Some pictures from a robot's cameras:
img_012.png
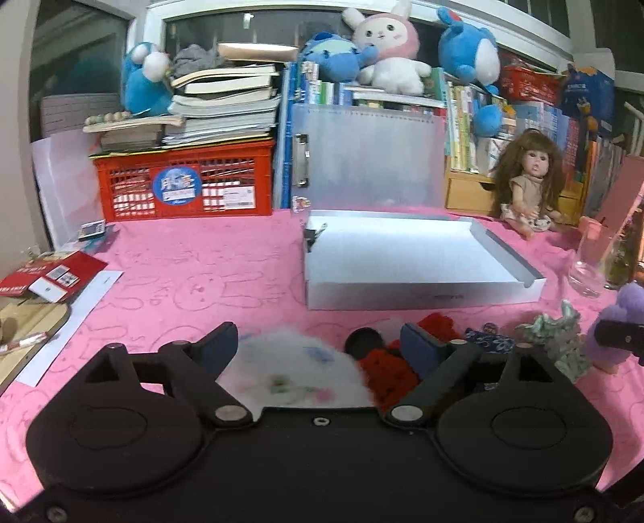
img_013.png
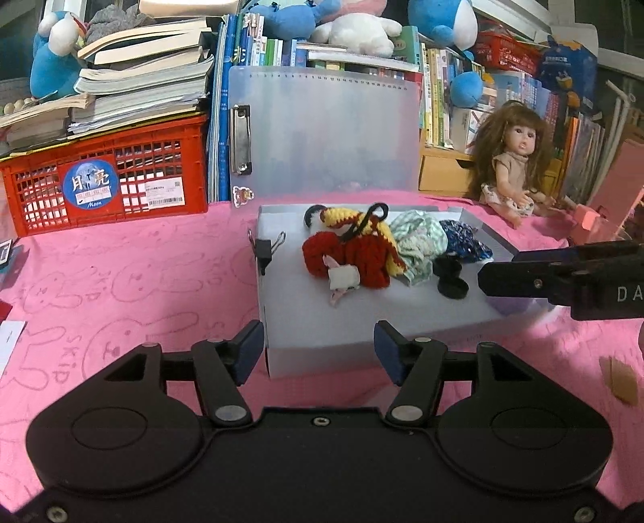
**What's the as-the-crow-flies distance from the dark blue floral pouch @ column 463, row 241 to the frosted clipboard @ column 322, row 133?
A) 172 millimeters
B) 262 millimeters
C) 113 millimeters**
B)

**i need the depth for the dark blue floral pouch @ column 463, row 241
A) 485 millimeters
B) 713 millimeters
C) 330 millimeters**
C)

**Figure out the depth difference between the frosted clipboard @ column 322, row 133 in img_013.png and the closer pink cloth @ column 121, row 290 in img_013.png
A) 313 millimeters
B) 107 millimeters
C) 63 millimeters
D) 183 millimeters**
D)

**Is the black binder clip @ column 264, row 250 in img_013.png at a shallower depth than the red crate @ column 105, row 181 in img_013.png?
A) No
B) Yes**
B)

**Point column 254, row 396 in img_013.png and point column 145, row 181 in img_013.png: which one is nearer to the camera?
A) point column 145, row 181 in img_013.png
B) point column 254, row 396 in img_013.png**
B)

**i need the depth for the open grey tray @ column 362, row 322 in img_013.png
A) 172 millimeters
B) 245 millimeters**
B)

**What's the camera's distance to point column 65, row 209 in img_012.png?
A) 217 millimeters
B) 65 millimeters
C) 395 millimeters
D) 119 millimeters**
C)

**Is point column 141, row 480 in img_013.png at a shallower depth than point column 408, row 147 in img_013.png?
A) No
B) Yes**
B)

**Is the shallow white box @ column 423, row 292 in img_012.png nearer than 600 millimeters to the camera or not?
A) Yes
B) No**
A)

